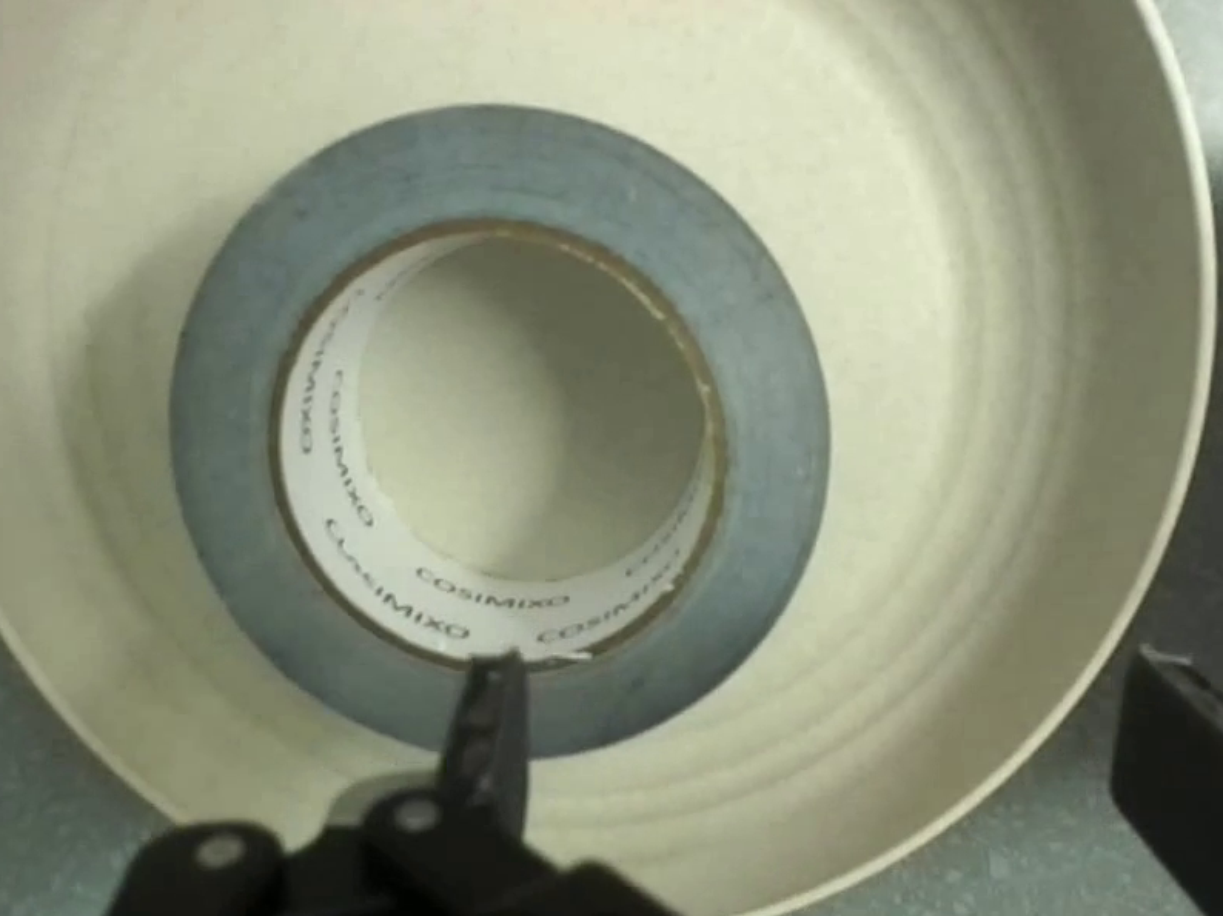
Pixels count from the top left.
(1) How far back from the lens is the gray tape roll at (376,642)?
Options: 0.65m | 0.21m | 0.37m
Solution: 0.21m
